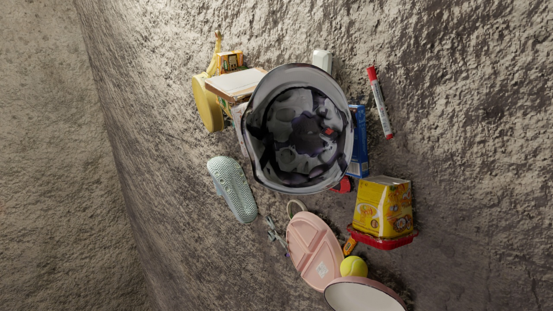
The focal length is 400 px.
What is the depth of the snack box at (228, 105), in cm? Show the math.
Edges: (248, 68), (223, 112)
Physical size: about 14.4 cm
Size in pixels = sqrt((248 - 223)^2 + (112 - 68)^2) = 51 px
Distance from the camera = focal length * physical size / size in pixels = 400 * 14.4 / 51 = 112.9 cm
